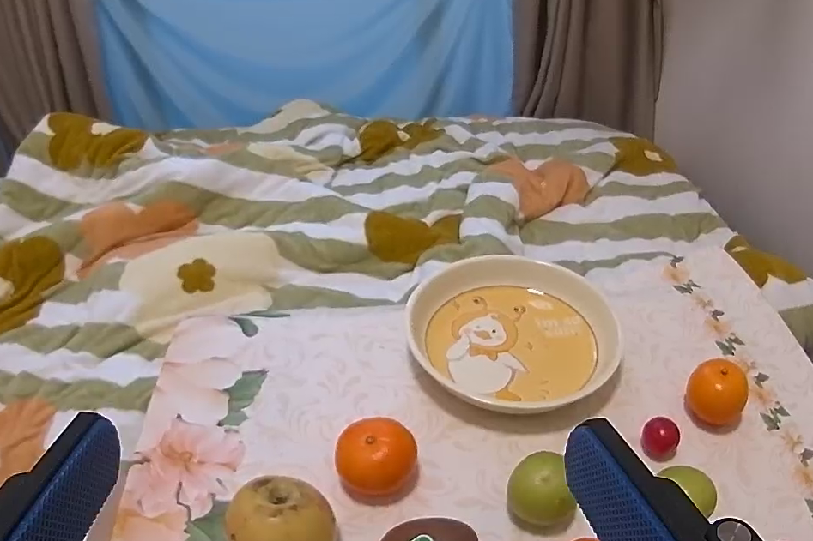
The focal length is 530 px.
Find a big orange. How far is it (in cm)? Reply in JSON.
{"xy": [374, 453], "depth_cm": 34.8}
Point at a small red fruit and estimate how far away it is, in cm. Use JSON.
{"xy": [660, 437], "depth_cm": 34.6}
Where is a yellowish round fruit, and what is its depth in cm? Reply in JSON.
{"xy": [279, 522], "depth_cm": 29.1}
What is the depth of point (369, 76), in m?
1.618
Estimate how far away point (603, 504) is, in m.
0.088
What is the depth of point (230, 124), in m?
1.685
